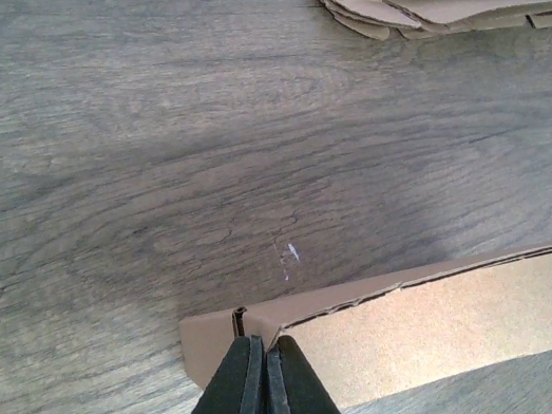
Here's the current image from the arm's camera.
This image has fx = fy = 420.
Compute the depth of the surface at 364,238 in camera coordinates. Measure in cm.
28.4 cm.
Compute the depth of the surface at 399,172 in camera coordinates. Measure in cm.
31.1 cm.
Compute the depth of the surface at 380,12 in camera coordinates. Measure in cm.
32.6 cm.
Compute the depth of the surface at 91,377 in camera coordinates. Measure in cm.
20.4 cm.
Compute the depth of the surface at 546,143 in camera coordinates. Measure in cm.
37.9 cm.
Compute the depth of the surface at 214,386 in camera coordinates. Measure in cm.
6.7 cm.
